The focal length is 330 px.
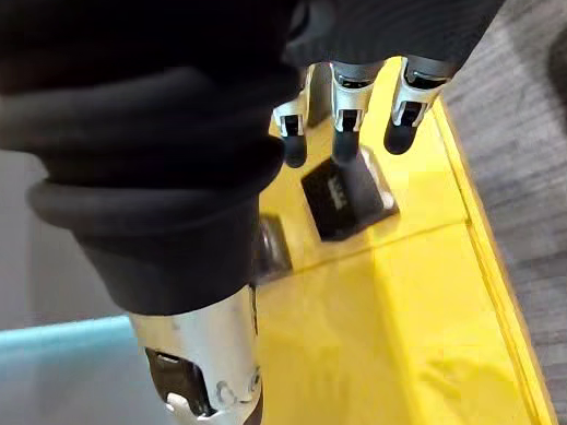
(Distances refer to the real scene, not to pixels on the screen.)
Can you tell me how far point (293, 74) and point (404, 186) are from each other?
390 millimetres

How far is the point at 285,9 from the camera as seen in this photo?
0.053 meters

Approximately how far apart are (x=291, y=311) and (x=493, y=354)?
10.79 inches

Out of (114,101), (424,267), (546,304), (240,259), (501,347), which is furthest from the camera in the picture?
(546,304)

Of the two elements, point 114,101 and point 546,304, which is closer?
point 114,101

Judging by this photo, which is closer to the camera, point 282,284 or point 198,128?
point 198,128

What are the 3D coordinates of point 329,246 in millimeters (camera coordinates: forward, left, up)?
(477, -68, -49)

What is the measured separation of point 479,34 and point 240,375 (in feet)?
0.321

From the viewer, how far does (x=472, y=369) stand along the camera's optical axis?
1.141ft

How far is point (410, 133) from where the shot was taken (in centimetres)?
15.5

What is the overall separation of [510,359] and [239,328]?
0.379 metres

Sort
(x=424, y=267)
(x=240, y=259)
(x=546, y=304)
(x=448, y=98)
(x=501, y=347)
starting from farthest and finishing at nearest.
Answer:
(x=448, y=98) → (x=546, y=304) → (x=424, y=267) → (x=501, y=347) → (x=240, y=259)

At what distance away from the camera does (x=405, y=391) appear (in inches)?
15.27

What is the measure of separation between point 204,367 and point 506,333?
1.237 ft

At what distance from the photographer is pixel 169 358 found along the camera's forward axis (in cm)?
7.1

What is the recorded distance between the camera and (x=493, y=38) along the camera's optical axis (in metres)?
0.588

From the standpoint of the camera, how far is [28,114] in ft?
0.159

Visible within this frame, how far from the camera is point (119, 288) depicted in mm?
63

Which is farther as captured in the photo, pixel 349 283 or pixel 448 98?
pixel 448 98

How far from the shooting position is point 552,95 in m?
0.520

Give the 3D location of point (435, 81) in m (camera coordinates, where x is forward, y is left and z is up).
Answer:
(0.116, -0.052, 0.045)

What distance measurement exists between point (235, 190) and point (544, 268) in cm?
60.7

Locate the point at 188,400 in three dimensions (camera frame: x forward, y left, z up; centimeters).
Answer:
(7.7, 2.3, -4.5)
